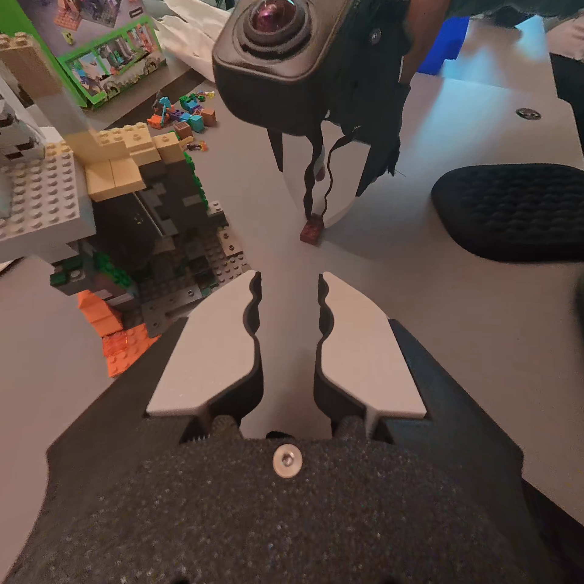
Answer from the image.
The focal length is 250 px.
Q: From where this photo was taken, how far away is the spot at (383, 235) in millimeters? Reply in plain English.
A: In camera coordinates, the spot at (383, 235) has a depth of 254 mm.
Q: Figure out whether the spot at (73, 121) or the spot at (465, 467) is nearer the camera. Reply in plain English.
A: Out of the spot at (465, 467) and the spot at (73, 121), closest to the camera is the spot at (465, 467).
Q: Can you see whether the spot at (456, 124) or the spot at (372, 144) is farther from the camera? Reply in plain English.
A: Of the spot at (456, 124) and the spot at (372, 144), the more remote from the camera is the spot at (456, 124).
Q: Of the spot at (290, 491) and the spot at (449, 84), which is a longer way from the camera? Reply in plain English.
A: Of the pair the spot at (290, 491) and the spot at (449, 84), the one farther out is the spot at (449, 84).
